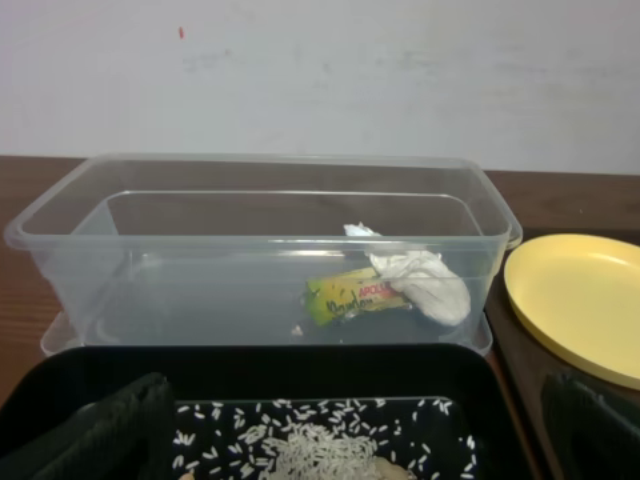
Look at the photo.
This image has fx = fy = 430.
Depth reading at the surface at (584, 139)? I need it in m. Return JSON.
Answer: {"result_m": 0.562}
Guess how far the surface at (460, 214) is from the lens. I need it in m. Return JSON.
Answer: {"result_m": 0.358}
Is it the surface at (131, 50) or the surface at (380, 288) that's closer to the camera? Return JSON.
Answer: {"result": "surface at (380, 288)"}
